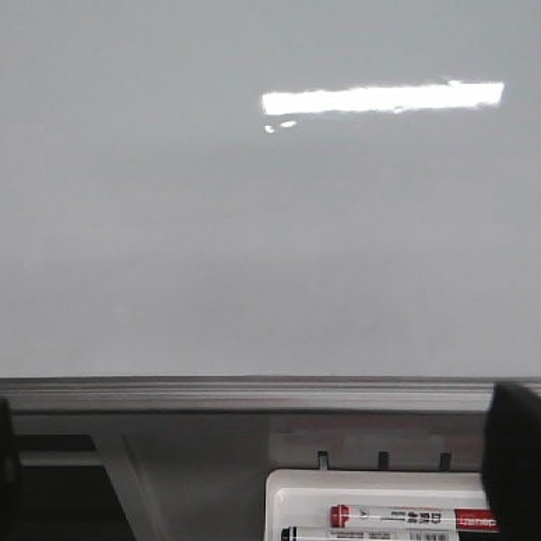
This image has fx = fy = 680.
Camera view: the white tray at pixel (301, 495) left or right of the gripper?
right
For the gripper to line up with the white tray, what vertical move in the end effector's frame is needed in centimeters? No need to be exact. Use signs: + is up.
-24
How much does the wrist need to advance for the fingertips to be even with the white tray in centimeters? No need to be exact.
28
